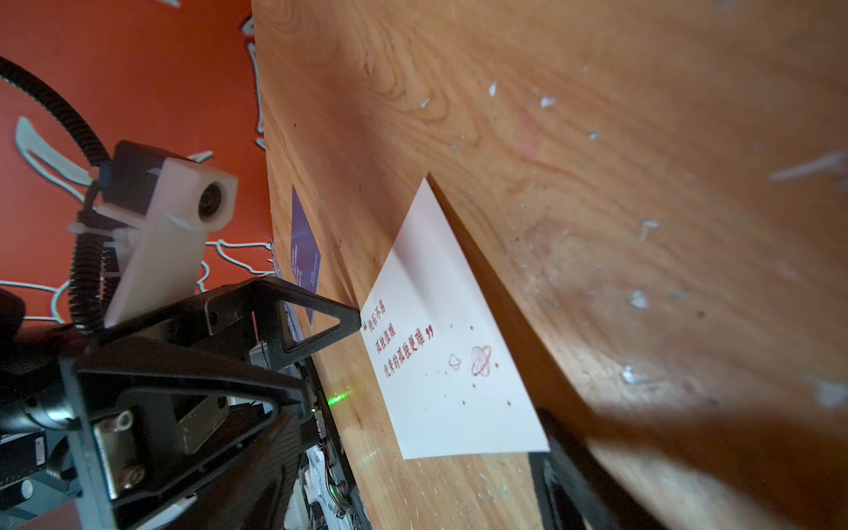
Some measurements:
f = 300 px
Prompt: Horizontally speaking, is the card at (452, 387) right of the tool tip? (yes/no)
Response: Yes.

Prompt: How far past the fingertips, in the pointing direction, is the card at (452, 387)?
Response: 3.5cm.

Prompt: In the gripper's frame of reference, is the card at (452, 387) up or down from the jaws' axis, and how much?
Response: Down: 2.1cm.

